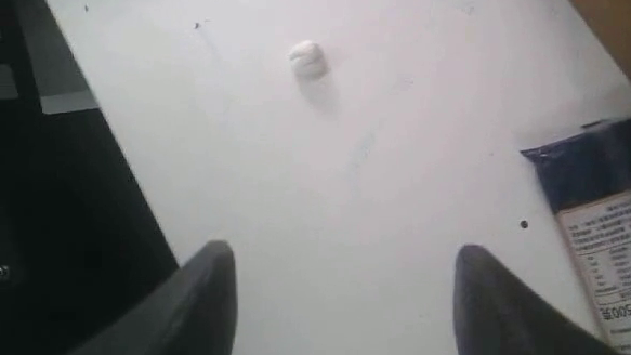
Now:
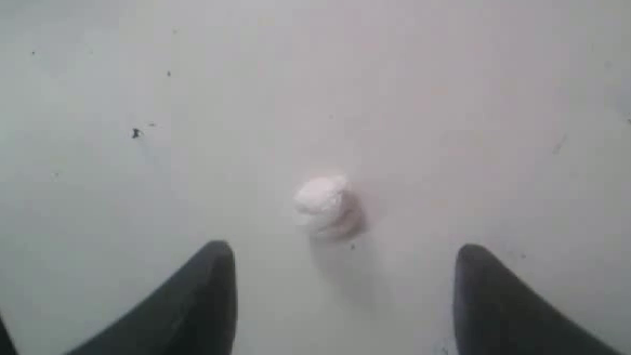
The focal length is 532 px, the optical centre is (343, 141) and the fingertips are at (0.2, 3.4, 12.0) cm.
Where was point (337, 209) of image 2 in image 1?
[312, 53]
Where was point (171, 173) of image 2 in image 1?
[218, 46]
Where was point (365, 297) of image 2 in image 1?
[328, 107]
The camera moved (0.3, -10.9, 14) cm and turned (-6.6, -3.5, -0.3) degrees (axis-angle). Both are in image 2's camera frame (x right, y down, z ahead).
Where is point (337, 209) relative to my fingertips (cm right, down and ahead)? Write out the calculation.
Match in image 1: (312, 53)
Lens distortion: small
With the camera's turn undone = (312, 53) rotated by (6.6, 3.5, 0.3) degrees = (345, -11)
Parallax in y = -11 - 209 = -220 px
Pixels from centre = -11 - 141 = -152 px
Depth = (focal length * move down - pixels from centre * move ahead) / parallax = (532 * (-10.9) - (-152) * 14) / (-220) = (-5798.8 - (-2128)) / (-220) = -3670.8 / (-220) = 16.7 cm
Right of the camera = (x - centre x) * depth / focal length = (337 - 343) * 16.7 / 532 = -0.2 cm
Down from the camera = (y - centre y) * depth / focal length = (209 - 141) * 16.7 / 532 = 2.1 cm
Offset = (right, down, depth) - fingertips = (-0.2, 2.1, 16.7) - (0.2, 3.4, 12.0) = (-0.4, -1.3, 4.7) cm
Between the fingers? no
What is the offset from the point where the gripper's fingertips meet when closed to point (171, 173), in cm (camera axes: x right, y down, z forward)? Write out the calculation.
Match in image 1: (218, 46)
Lens distortion: small
With the camera's turn undone = (218, 46) rotated by (6.6, 3.5, 0.3) degrees = (250, -18)
Parallax in y = -18 - 173 = -191 px
Pixels from centre = -18 - 141 = -159 px
Depth = (focal length * move down - pixels from centre * move ahead) / parallax = (532 * (-10.9) - (-159) * 14) / (-191) = (-5798.8 - (-2226)) / (-191) = -3572.8 / (-191) = 18.7 cm
Right of the camera = (x - centre x) * depth / focal length = (171 - 343) * 18.7 / 532 = -6.0 cm
Down from the camera = (y - centre y) * depth / focal length = (173 - 141) * 18.7 / 532 = 1.1 cm
Offset = (right, down, depth) - fingertips = (-6.0, 1.1, 18.7) - (0.2, 3.4, 12.0) = (-6.2, -2.3, 6.7) cm
Between the fingers? no
